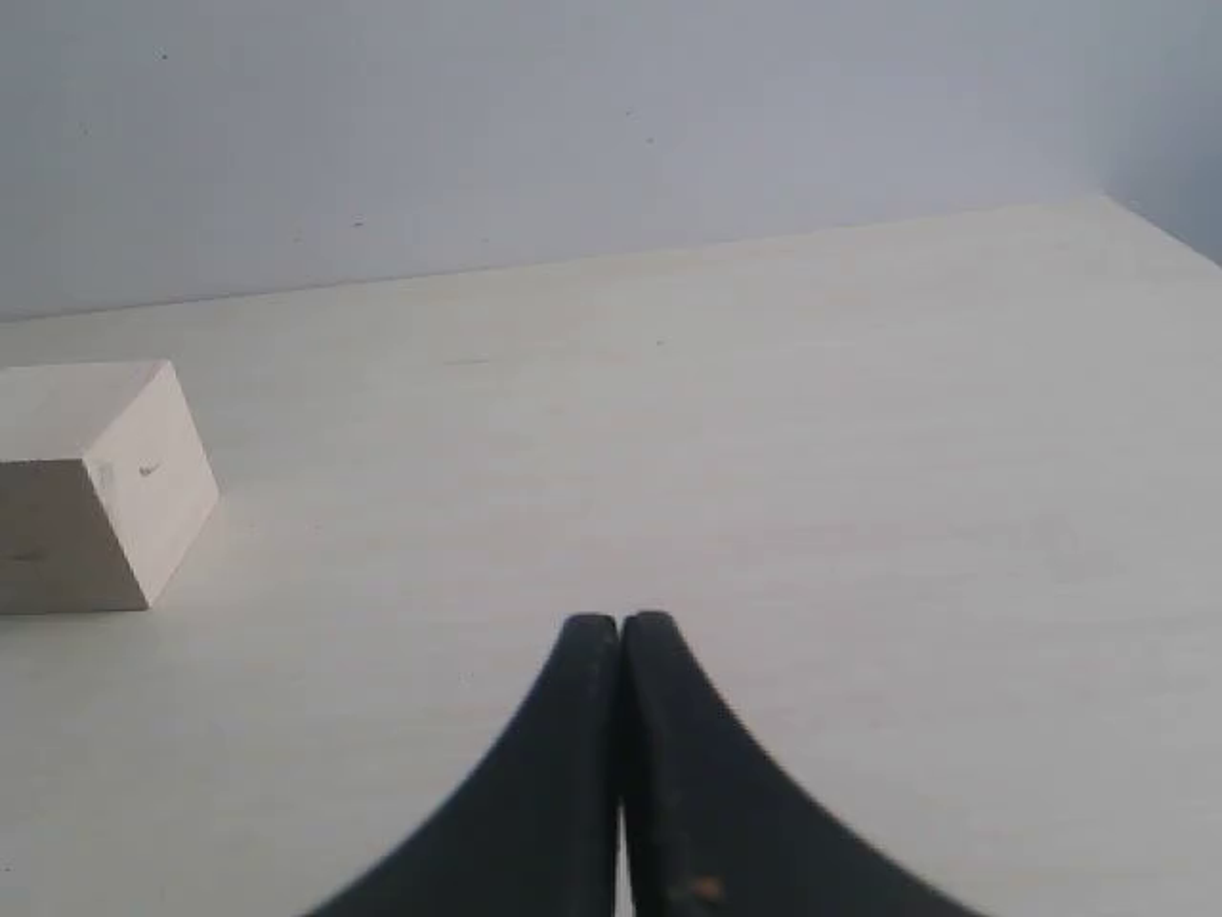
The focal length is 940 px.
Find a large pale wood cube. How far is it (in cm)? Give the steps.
Pixel: (107, 486)
Endpoints: (108, 363), (108, 608)
Span in pixels = 608 - 363 = 245 px
Real span: about 11.1 cm
Distance = focal length * real span / span in pixels = 940 * 11.1 / 245 = 42.6 cm
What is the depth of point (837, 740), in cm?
32.8
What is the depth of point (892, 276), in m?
0.633
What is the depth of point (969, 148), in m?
0.680
